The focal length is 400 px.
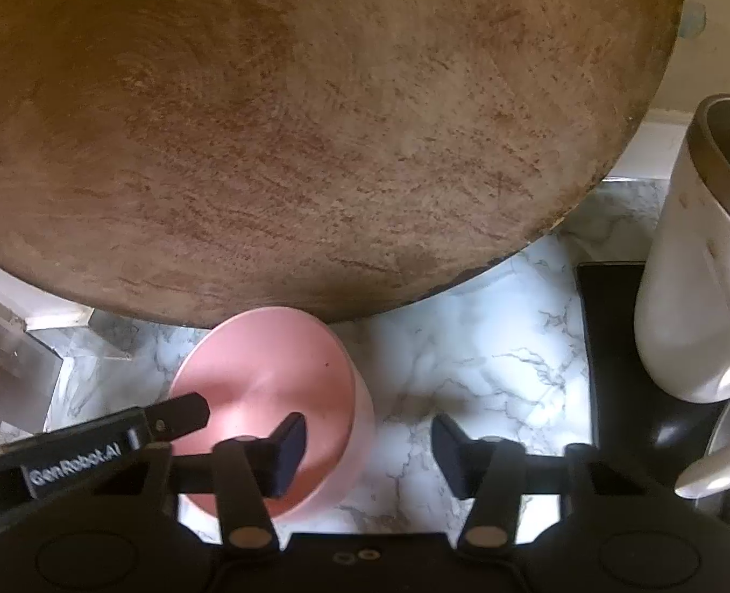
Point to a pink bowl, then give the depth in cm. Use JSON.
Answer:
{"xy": [271, 372], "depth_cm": 22.5}

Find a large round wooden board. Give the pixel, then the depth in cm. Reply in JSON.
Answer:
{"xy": [282, 124], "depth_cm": 13.2}

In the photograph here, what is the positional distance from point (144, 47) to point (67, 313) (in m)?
0.279

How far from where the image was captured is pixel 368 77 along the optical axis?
0.380ft

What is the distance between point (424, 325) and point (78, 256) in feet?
0.700

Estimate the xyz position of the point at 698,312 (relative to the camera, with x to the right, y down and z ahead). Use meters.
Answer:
(0.124, 0.003, 0.111)

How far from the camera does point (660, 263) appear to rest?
0.138 m

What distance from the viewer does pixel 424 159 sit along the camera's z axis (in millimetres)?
146

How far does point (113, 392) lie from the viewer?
0.295 meters

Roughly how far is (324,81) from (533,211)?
107mm

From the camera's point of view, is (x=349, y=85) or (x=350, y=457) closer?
(x=349, y=85)

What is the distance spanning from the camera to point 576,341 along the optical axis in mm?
207

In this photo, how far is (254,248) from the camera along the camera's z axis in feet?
0.630

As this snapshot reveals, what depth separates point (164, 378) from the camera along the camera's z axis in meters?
0.284

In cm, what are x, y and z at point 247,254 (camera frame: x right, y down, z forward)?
(-5.9, -2.2, 19.6)

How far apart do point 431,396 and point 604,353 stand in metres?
0.103

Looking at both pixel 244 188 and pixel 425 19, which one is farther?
pixel 244 188

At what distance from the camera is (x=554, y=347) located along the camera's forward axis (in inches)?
8.27

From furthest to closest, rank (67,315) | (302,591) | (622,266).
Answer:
(67,315), (622,266), (302,591)
